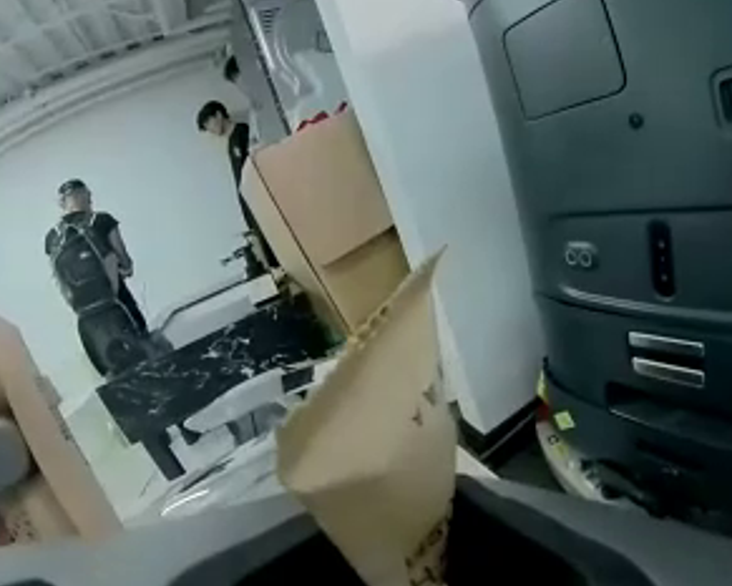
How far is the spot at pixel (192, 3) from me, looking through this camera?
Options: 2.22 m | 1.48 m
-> 2.22 m
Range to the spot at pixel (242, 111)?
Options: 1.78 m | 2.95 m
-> 2.95 m
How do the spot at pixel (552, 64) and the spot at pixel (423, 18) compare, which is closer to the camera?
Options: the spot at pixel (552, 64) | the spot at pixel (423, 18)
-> the spot at pixel (552, 64)
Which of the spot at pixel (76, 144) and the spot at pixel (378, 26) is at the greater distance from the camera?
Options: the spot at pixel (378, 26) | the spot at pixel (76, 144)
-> the spot at pixel (76, 144)
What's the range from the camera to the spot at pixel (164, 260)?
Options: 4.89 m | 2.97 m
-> 2.97 m
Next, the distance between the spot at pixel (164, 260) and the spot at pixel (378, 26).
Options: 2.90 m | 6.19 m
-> 2.90 m
